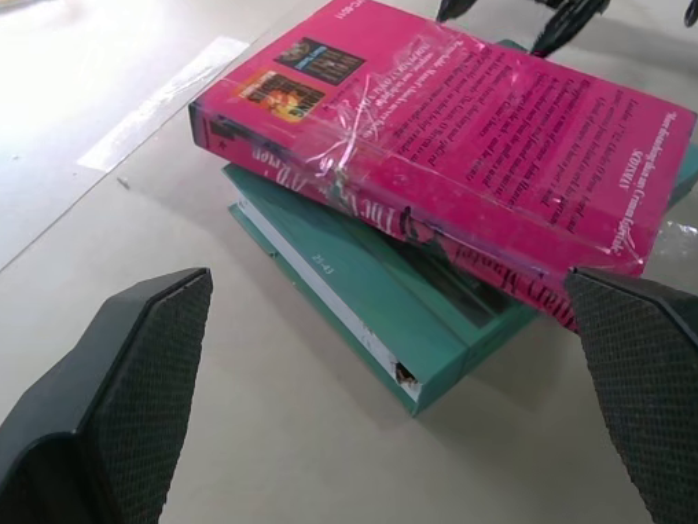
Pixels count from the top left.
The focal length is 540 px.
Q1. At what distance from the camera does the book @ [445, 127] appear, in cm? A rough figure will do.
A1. Roughly 28 centimeters.

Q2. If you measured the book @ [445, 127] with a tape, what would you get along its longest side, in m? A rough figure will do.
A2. About 0.23 meters.

